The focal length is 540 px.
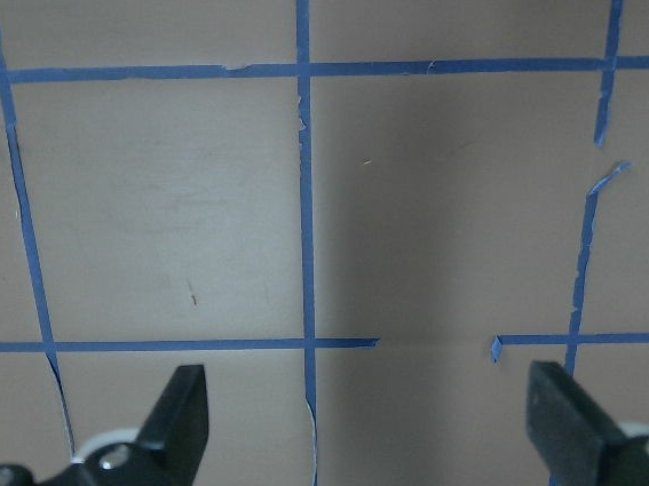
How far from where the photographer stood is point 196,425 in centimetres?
13.3

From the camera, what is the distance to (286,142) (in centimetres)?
43.4

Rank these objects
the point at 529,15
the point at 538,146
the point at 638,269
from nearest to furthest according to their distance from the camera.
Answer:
the point at 529,15 < the point at 538,146 < the point at 638,269

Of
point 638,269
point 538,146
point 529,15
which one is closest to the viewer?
point 529,15

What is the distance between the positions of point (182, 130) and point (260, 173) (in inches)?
2.76

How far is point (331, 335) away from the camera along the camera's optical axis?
1.591ft

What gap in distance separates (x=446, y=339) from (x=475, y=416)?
89 mm

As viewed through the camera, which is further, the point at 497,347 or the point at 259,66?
the point at 497,347

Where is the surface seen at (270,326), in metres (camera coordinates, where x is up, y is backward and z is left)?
(-0.075, -0.483, 0.048)

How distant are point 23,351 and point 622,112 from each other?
21.93 inches

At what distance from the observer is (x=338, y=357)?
0.491 meters

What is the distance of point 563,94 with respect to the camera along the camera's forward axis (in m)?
0.421

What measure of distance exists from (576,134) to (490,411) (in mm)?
263

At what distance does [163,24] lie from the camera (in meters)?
0.408

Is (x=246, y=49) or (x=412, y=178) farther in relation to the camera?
(x=412, y=178)

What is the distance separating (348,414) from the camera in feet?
1.670

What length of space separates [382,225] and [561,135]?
16.0 cm

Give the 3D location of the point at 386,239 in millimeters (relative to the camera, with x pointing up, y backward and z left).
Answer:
(3, -458, -53)

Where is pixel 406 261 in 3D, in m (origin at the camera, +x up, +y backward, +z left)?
(-0.016, -0.463, -0.071)

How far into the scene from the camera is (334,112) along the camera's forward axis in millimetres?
427

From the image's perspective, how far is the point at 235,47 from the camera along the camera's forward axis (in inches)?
16.25

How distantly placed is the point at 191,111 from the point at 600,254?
1.192ft

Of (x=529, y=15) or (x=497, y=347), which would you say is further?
(x=497, y=347)
